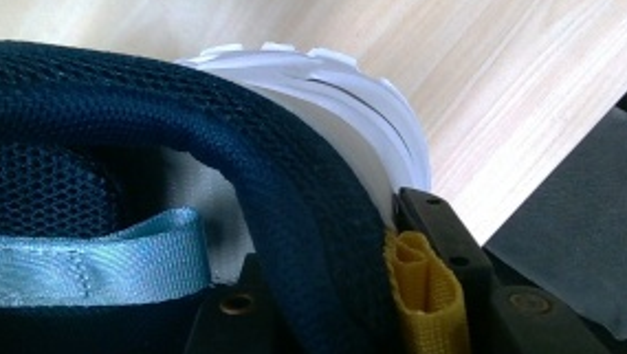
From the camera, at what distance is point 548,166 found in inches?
12.46

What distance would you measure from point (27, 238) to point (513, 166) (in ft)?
0.961

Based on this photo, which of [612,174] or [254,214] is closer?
[254,214]

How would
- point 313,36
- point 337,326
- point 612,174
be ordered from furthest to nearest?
point 612,174
point 313,36
point 337,326

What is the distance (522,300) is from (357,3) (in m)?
0.247

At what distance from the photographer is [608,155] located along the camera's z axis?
0.417 metres

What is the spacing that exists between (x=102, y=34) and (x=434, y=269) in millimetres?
269

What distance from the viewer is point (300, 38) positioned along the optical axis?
290 mm

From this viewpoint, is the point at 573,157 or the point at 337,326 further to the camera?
the point at 573,157

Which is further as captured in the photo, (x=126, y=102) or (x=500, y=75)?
(x=500, y=75)

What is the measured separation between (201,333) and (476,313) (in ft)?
0.141

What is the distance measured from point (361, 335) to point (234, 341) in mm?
19

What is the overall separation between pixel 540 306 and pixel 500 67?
0.853ft

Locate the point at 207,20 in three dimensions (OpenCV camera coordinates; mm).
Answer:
(-62, -92, 284)

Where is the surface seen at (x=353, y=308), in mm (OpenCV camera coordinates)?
(6, 20, 71)

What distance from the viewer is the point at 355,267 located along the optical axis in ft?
0.245

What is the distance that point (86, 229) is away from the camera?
91mm

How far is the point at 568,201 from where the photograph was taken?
413 mm

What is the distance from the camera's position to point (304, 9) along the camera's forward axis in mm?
286

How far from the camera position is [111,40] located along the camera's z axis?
28.4 centimetres

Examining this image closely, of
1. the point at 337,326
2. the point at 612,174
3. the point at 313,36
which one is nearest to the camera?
the point at 337,326

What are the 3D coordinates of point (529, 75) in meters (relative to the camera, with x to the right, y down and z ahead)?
(0.135, -0.063, 0.302)

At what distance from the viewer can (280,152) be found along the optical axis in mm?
79
